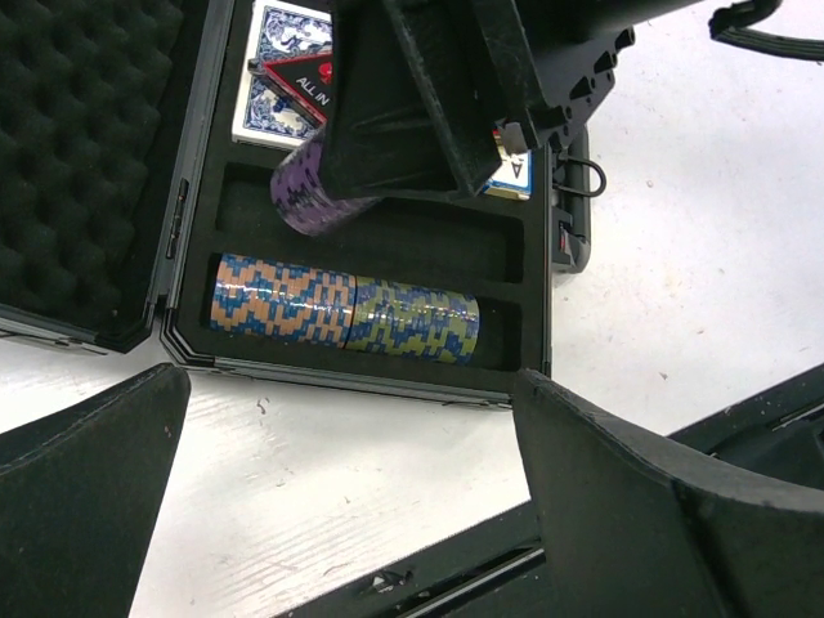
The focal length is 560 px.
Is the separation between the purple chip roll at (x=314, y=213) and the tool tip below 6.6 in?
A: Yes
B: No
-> A
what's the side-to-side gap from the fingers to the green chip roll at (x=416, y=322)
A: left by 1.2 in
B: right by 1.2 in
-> B
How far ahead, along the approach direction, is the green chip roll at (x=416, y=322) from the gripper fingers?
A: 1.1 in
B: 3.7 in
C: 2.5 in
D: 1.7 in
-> B
